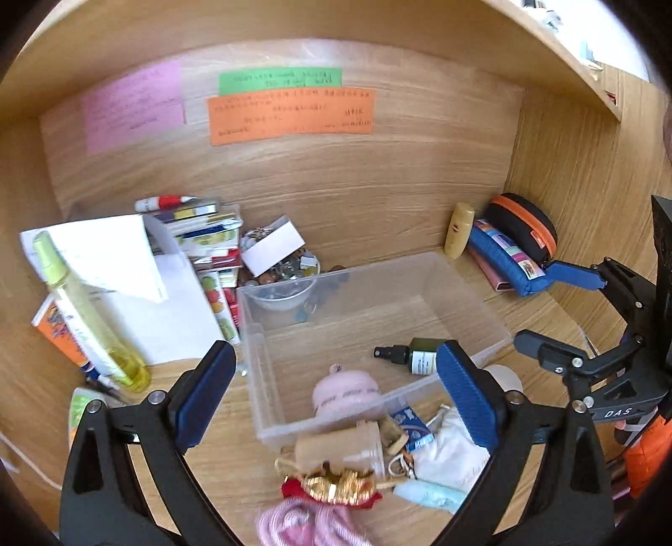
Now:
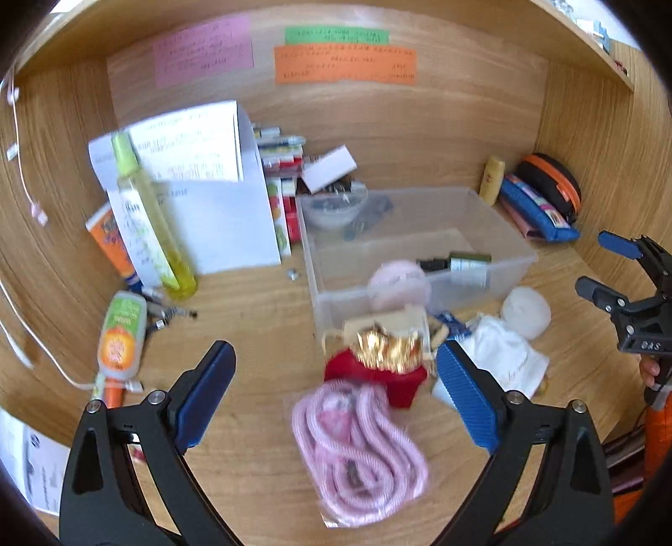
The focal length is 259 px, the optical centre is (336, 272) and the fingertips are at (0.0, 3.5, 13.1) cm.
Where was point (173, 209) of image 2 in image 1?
[111, 306]
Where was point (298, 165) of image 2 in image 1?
[235, 255]
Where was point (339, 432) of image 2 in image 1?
[302, 542]
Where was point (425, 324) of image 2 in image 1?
[378, 445]
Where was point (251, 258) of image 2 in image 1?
[199, 350]
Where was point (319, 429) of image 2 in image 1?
[283, 542]
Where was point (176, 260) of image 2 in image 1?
[123, 360]
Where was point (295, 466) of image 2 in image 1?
out of view
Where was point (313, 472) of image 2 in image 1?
out of view
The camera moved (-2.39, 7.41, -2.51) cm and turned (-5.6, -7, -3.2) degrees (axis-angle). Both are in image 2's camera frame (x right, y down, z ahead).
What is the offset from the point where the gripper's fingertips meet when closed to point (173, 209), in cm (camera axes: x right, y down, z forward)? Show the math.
Match in image 1: (111, 306)
Lens distortion: too large to triangulate
Depth ≈ 24.4 cm
Right of the camera ≈ -18.4 cm
Down from the camera ≈ -7.1 cm
Offset = (right, down, depth) - fingertips = (-18.4, -7.1, 24.4) - (0.0, 3.5, 13.1) = (-18.4, -10.6, 11.3) cm
Between the fingers? no
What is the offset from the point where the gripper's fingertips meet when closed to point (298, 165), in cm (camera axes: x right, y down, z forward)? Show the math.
Match in image 1: (235, 255)
Lens distortion: too large to triangulate
Depth ≈ 27.2 cm
Right of the camera ≈ -4.3 cm
Down from the camera ≈ -12.1 cm
Offset = (right, down, depth) - fingertips = (-4.3, -12.1, 27.2) - (0.0, 3.5, 13.1) = (-4.3, -15.6, 14.1) cm
Between the fingers? no
